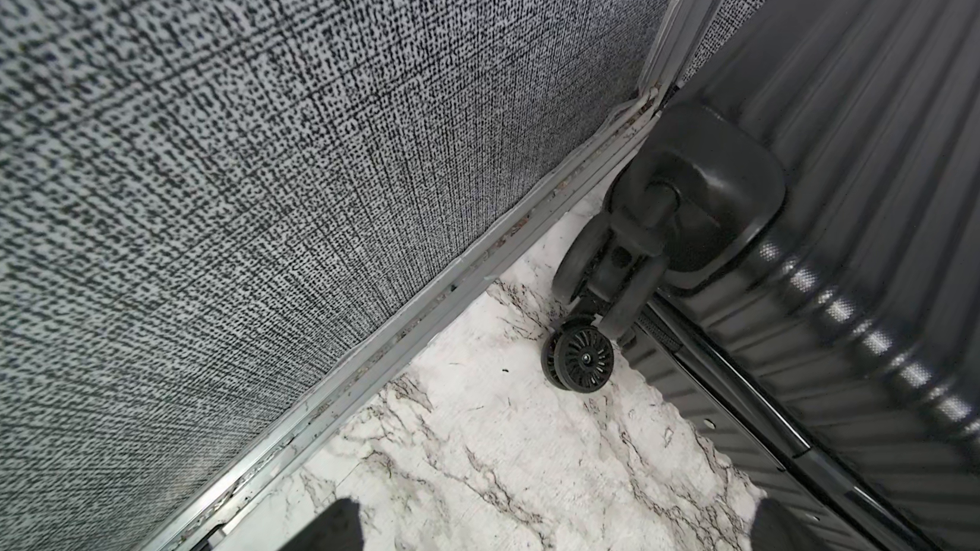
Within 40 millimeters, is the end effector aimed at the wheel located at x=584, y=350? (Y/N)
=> N.
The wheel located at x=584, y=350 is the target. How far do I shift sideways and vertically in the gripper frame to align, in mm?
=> Right by 33 millimeters and down by 97 millimeters.
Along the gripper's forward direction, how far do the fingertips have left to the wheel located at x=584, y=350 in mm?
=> Around 200 millimeters.
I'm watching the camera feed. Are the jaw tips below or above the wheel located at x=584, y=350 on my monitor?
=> Below.
